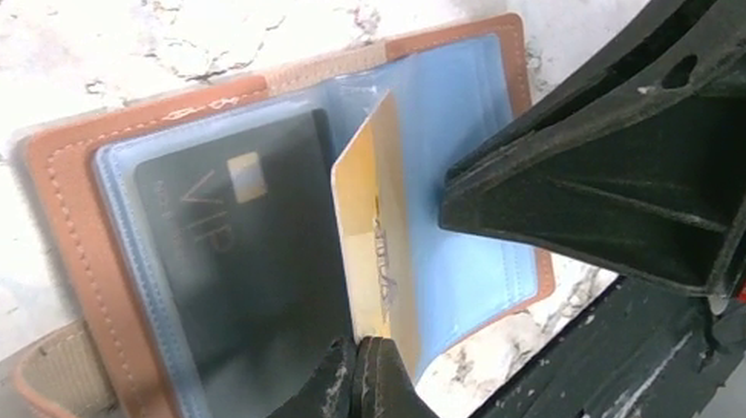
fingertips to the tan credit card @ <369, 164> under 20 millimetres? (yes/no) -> No.
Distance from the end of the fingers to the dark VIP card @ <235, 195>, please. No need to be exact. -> Roughly 49 millimetres.
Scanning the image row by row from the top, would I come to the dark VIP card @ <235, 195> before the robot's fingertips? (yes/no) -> Yes.
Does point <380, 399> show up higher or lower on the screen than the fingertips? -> Lower.
